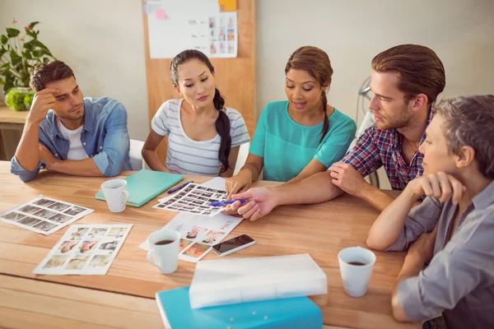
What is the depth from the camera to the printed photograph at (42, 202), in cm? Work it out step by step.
Opposite edges: (33, 203), (54, 202)
Actual span across the line of sight ≈ 7.8 cm
Span in the image = √((54 - 33)² + (203 - 202)²) = 21 px
Focal length ≈ 390 px
Distance from the camera = focal length · actual span / span in the image = 390 · 7.8 / 21 = 144.9 cm
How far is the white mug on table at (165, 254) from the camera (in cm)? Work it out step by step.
Opposite edges: (163, 229), (163, 274)
Actual span across the line of sight ≈ 11.0 cm
Span in the image = 274 - 229 = 45 px
Distance from the camera = focal length · actual span / span in the image = 390 · 11.0 / 45 = 95.3 cm
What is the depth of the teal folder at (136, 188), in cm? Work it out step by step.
Opposite edges: (95, 198), (183, 176)
Actual span across the line of sight ≈ 34.9 cm
Span in the image = √((183 - 95)² + (198 - 176)²) = 91 px
Distance from the camera = focal length · actual span / span in the image = 390 · 34.9 / 91 = 149.6 cm
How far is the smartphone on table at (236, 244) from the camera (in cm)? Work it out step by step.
Opposite edges: (215, 252), (251, 237)
Actual span across the line of sight ≈ 11.1 cm
Span in the image = √((251 - 215)² + (252 - 237)²) = 39 px
Distance from the camera = focal length · actual span / span in the image = 390 · 11.1 / 39 = 111.0 cm
